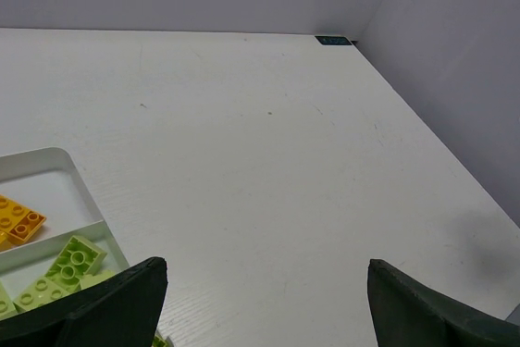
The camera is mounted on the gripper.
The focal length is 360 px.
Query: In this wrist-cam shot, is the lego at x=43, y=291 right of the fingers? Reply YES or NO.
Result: NO
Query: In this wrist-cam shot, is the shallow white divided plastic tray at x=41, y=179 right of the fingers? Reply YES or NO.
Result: NO
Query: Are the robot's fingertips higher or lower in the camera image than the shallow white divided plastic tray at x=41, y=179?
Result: lower
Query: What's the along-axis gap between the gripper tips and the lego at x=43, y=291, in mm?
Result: 75
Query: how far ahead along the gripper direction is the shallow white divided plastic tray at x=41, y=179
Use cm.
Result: 20.6
